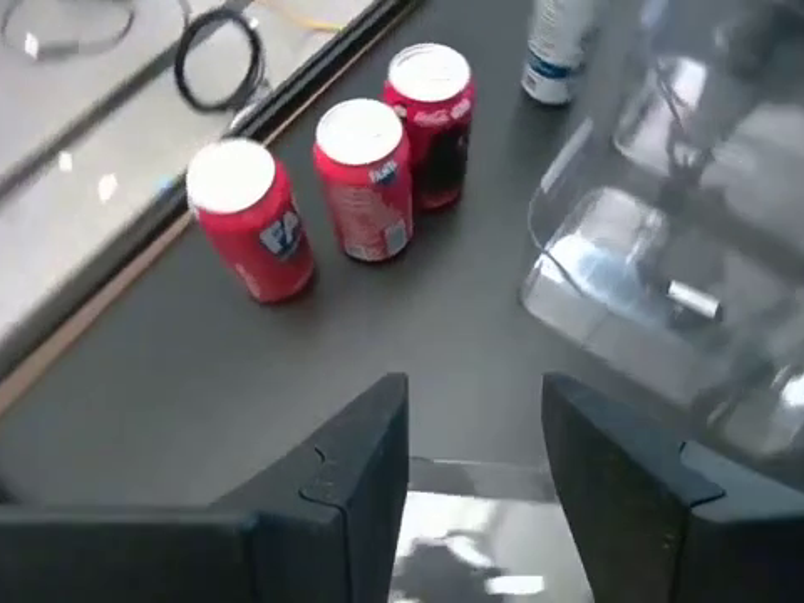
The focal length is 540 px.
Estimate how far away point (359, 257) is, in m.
0.44
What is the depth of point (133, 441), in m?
0.39
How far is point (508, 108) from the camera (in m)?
0.53
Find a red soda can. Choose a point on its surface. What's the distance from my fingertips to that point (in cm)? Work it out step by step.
Where the fingertips would meet: at (475, 402), depth ≈ 11.0 cm
Red soda can: at (429, 91), depth ≈ 36.9 cm
Forward = object depth - fingertip depth = 36.9 - 11.0 = 25.9 cm
Right of the fingertips ≈ -0.7 cm
Down from the fingertips ≈ -16.6 cm
Distance = √(forward² + right² + down²) = √(25.9² + (-0.7)² + (-16.6)²) = 30.8 cm
